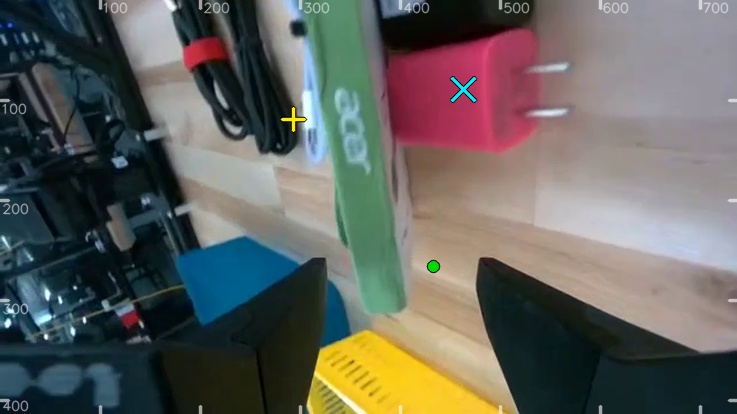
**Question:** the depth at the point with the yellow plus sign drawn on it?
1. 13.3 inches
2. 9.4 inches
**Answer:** 2.

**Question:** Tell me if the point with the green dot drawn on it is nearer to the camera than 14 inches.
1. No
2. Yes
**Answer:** 2.

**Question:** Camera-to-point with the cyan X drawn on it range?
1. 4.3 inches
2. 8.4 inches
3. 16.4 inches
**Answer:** 1.

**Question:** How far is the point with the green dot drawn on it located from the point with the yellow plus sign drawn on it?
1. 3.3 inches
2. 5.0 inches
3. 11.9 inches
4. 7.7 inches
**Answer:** 2.

